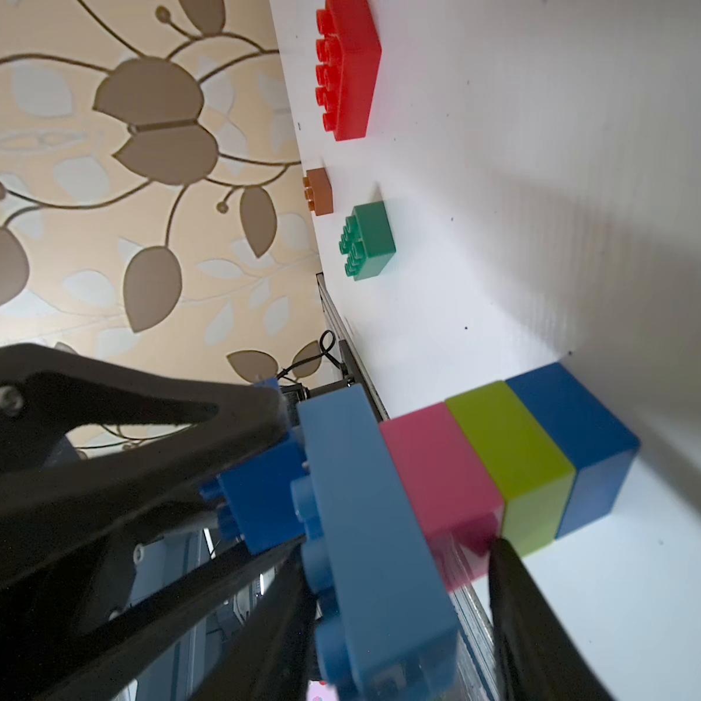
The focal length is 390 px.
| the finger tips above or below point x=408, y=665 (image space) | Above |
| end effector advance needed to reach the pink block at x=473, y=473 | 0.6 cm |
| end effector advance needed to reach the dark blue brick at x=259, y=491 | 1.9 cm |
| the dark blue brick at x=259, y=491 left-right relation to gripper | Left |
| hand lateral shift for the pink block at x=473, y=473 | Right by 1.7 cm |
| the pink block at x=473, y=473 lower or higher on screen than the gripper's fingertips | Higher |
